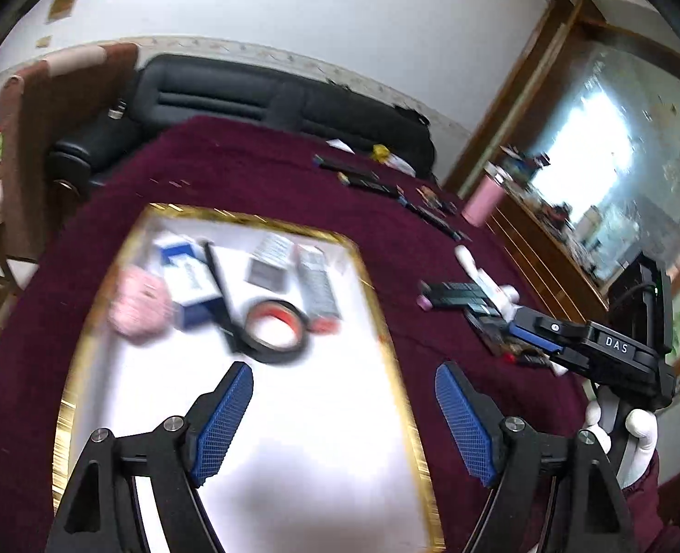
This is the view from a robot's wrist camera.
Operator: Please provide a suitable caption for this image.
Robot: A gripper is positioned over a white tray of assorted small items in a furnished room.
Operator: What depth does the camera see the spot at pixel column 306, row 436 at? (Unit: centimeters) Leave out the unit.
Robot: 18.3
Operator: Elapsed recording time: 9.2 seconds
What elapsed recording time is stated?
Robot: The stated elapsed recording time is 9.2 seconds.
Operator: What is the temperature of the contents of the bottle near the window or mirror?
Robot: The temperature of the bottle's contents cannot be determined from the photo.
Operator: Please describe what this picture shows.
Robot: The picture shows a gold-edged white tray holding several small items on a dark maroon cloth, with scattered pens and other objects to the right, a black sofa behind, and gripper jaws in the foreground.
